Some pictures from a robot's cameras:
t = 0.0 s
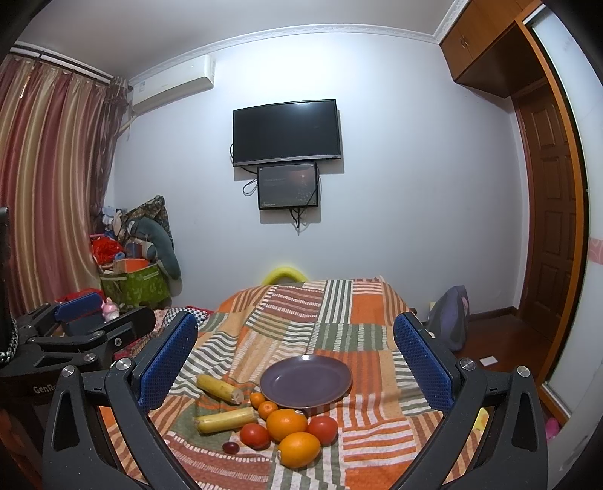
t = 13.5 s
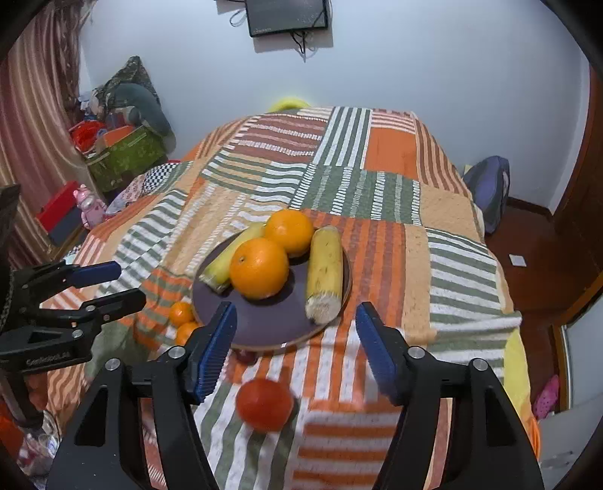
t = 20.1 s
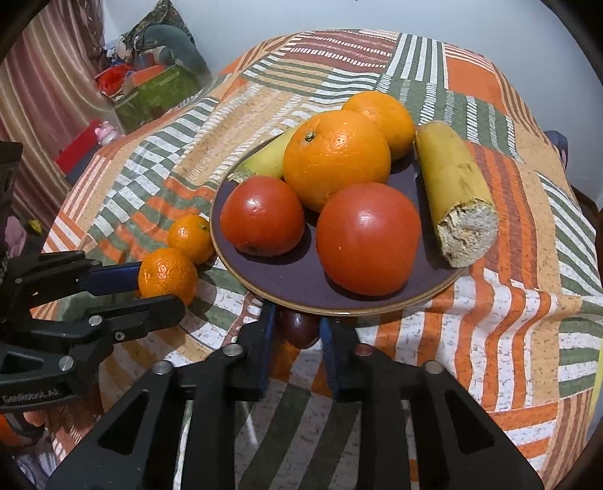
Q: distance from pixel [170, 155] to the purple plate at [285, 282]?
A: 0.24 m
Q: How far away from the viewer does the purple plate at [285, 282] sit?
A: 0.12 m
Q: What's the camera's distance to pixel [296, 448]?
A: 0.08 m
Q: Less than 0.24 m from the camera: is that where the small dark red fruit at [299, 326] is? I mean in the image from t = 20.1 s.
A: yep
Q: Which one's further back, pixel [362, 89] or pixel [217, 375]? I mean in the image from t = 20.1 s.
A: pixel [362, 89]
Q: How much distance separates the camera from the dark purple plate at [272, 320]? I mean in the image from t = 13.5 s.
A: 0.24 m
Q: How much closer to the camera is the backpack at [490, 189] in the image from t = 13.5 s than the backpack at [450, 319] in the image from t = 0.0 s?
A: 0.34 m
